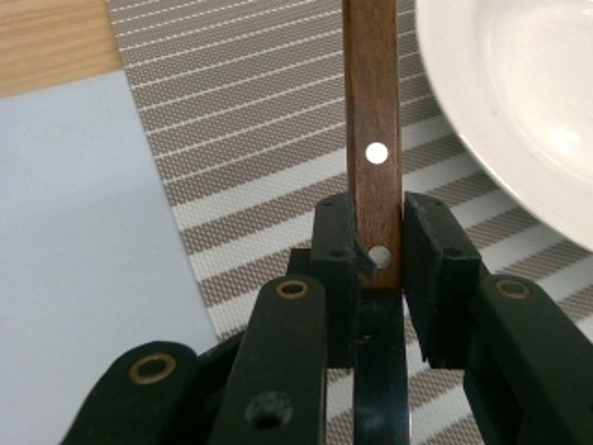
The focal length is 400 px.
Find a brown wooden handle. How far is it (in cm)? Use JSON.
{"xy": [378, 223], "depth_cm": 9.5}
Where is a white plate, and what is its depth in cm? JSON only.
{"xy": [580, 86], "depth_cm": 20.5}
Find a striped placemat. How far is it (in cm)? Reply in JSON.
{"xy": [234, 60], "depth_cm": 19.5}
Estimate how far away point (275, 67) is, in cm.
19.6
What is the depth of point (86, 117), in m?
0.178
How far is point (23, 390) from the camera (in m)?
0.144
